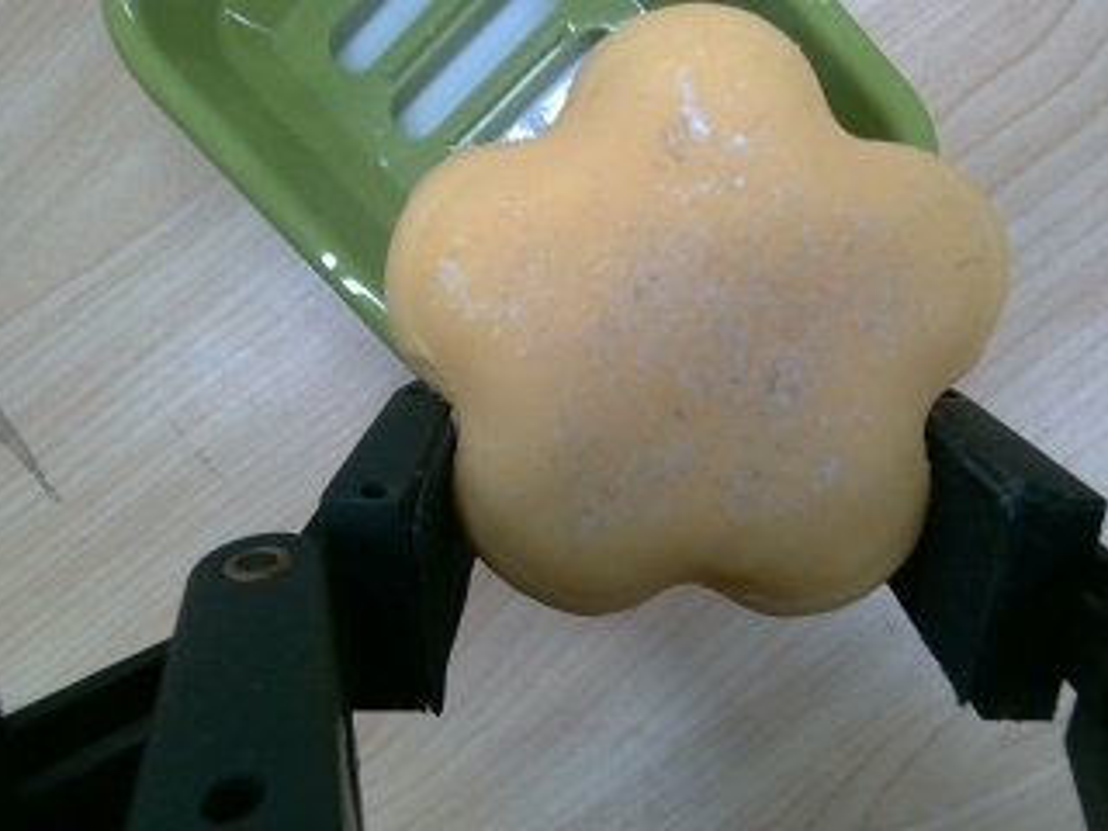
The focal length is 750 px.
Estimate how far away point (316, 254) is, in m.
0.127
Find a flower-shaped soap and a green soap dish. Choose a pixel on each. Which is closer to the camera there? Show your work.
Flower-shaped soap: at (701, 278), depth ≈ 7.3 cm
Green soap dish: at (327, 95), depth ≈ 14.9 cm
Compare the depths: 7.3 < 14.9
Closer to the camera: flower-shaped soap
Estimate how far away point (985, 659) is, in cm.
7.6
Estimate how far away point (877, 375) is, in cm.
7.6
